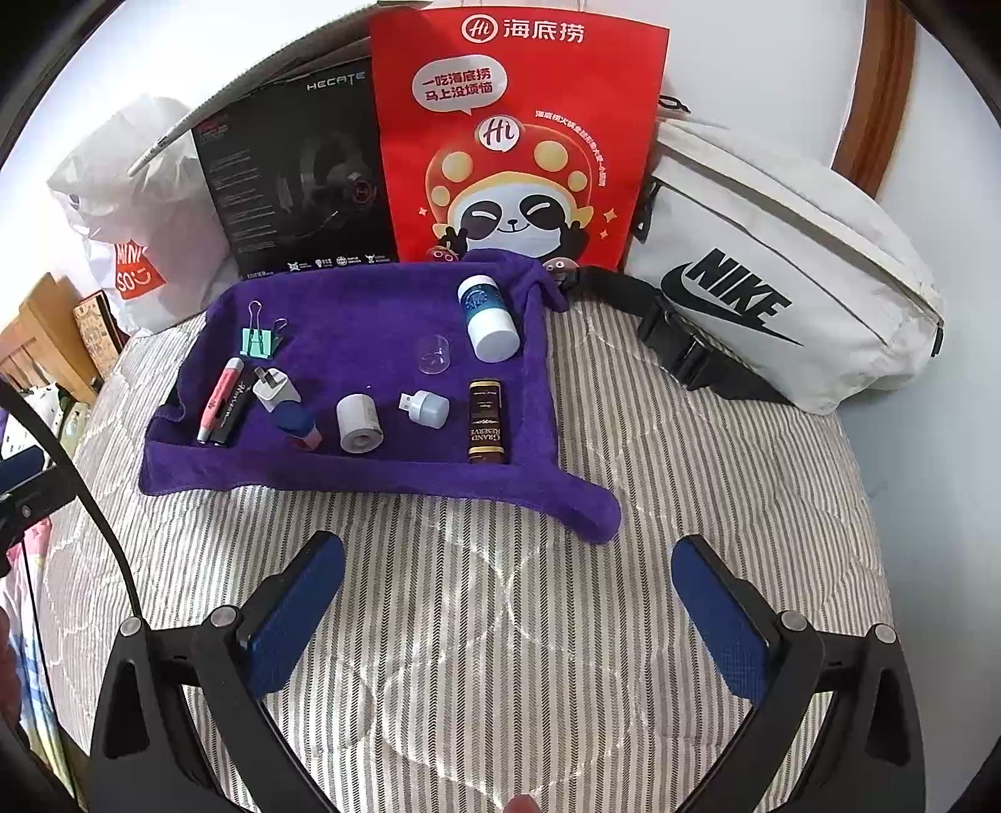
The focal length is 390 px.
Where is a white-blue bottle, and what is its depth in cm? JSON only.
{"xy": [488, 319], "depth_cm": 28.4}
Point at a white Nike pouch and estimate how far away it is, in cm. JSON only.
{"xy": [782, 276], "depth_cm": 23.8}
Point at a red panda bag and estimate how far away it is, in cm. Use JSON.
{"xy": [513, 138], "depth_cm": 25.2}
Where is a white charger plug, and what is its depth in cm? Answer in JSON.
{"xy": [276, 389], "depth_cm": 25.3}
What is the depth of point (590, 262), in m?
0.355
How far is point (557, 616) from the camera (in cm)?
20.8
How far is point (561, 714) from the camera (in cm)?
17.5
